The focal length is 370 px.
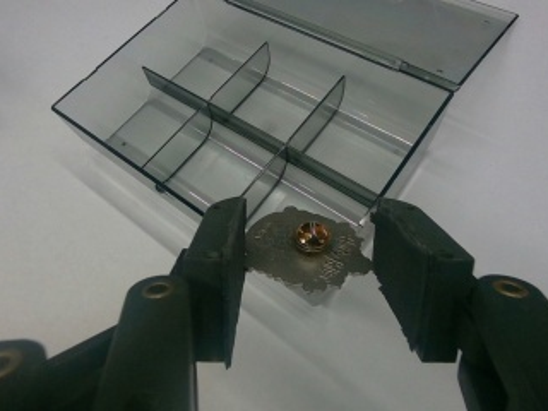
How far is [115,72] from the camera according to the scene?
9.07 inches

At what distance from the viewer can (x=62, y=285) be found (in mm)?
210

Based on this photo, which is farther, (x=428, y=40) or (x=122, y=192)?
(x=428, y=40)

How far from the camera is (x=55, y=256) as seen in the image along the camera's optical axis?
0.719 feet

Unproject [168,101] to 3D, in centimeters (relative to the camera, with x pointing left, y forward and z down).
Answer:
(7.3, 25.9, -7.2)

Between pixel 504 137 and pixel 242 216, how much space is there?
7.49 inches

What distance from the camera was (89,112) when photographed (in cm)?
22.9

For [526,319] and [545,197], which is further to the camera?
[545,197]

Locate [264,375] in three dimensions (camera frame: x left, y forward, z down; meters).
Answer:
(0.004, 0.176, 0.081)

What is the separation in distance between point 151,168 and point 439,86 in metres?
0.160

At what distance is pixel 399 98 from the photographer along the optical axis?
0.772 feet

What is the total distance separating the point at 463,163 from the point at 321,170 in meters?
0.085

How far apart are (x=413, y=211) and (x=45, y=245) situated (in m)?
0.217

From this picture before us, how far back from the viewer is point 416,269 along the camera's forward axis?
0.077 meters

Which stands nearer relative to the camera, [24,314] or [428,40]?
[24,314]

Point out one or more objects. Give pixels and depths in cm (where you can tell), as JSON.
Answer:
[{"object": "organizer box", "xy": [172, 136]}, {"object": "white table", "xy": [17, 283], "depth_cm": 21.4}, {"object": "small metal pin badge", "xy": [309, 249], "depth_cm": 10.2}]

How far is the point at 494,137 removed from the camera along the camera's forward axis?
0.713 feet

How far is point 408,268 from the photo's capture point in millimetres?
81
